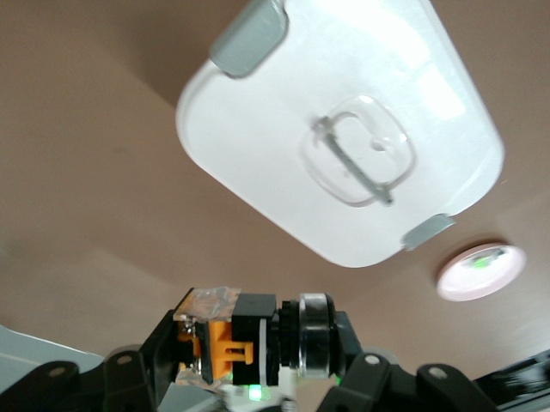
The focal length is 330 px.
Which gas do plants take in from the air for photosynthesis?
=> Carbon dioxide
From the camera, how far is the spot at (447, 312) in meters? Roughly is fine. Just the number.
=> 0.86
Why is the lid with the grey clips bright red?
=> The lid with the grey clips is white, not red.
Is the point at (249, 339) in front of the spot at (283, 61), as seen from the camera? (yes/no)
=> Yes
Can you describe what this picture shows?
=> A white plastic lid with grey clips and a small round pinkish-white object are on a brown surface, with black and orange gripper parts along the bottom edge.
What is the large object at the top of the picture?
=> A white plastic lid with grey clips
